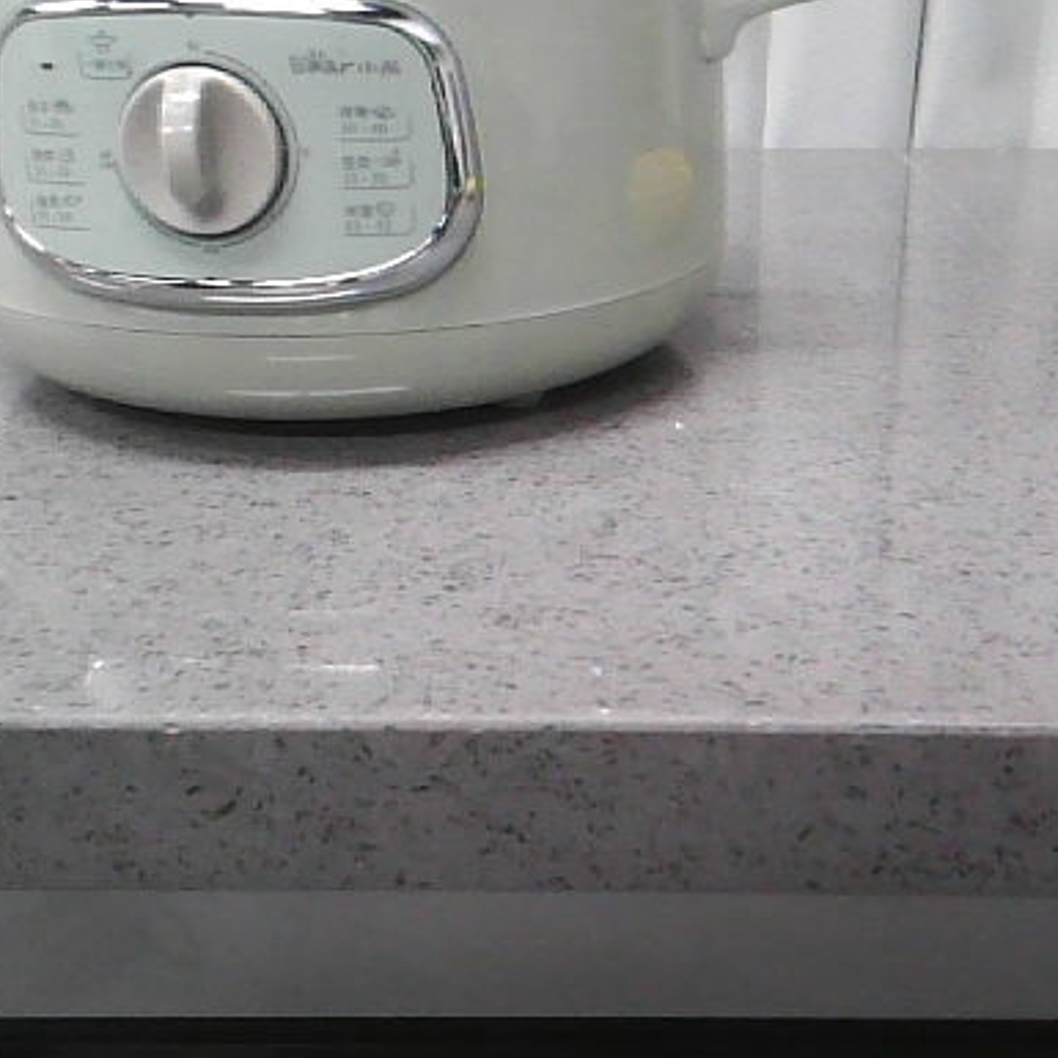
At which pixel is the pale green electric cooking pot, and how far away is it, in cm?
(218, 149), 31.6 cm
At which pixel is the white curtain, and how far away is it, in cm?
(965, 6), 80.1 cm
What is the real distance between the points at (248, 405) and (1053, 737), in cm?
21.7
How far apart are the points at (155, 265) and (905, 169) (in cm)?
60.3
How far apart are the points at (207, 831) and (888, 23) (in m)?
0.690
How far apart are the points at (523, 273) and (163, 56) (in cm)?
10.0
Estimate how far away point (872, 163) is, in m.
0.835
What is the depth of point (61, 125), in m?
0.328
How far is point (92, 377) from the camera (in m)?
0.363
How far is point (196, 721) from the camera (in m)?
0.254
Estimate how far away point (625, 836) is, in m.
0.261
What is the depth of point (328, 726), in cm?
25.3
